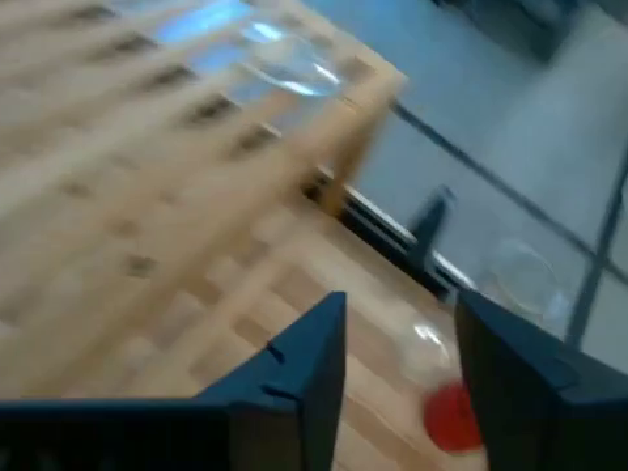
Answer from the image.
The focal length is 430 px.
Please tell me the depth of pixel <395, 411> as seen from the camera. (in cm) It's about 32.3 cm away.
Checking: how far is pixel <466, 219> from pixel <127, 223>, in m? The distance is about 1.609 m.
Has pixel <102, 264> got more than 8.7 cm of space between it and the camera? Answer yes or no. yes
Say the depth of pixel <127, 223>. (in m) Looks like 0.170 m.
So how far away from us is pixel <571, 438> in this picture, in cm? I'd say 5.2 cm.
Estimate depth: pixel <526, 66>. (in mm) About 2409 mm.
